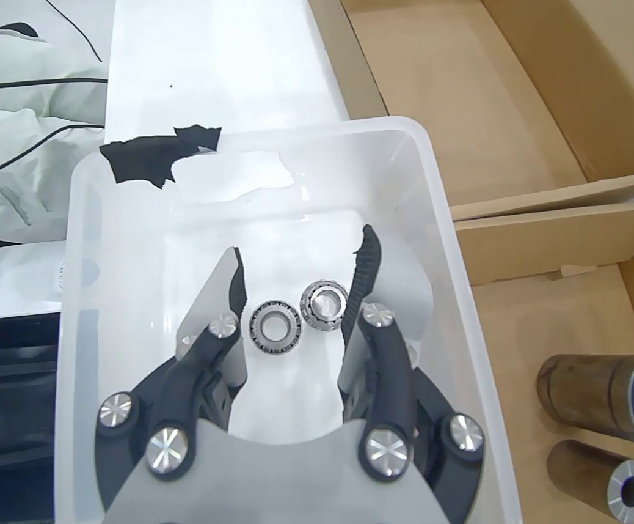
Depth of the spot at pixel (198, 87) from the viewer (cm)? Approximately 27.3 cm.
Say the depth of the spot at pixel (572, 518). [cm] Approximately 19.8 cm.
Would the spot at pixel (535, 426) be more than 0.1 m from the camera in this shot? Yes.
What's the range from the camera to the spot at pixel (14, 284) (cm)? Approximately 42.4 cm.
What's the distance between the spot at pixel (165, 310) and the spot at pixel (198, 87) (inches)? Approximately 8.7 in.
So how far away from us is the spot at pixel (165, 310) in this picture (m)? Approximately 0.217 m.
